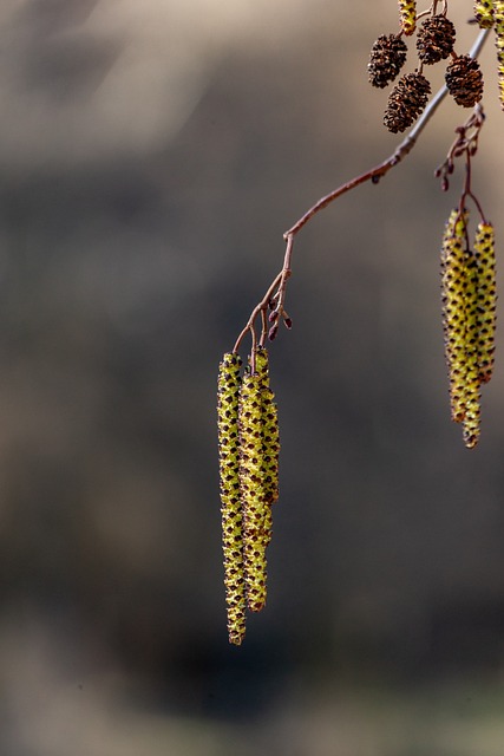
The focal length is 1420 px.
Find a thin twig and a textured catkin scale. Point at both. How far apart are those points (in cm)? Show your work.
Thin twig: pixel (324, 203), depth ≈ 31.8 cm
Textured catkin scale: pixel (231, 494), depth ≈ 39.0 cm
Offset in the image plane ≈ 7.4 cm
Depth offset = 39.0 − 31.8 = 7.2 cm
Total distance = √(offset in the image plane² + depth offset²) = √(7.4² + 7.2²) = 10.3 cm
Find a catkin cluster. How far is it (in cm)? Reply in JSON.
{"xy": [246, 481], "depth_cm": 36.4}
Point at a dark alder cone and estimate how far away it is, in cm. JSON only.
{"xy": [406, 102], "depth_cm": 36.8}
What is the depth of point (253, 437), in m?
0.363
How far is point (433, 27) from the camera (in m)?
0.363
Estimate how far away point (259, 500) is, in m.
0.369
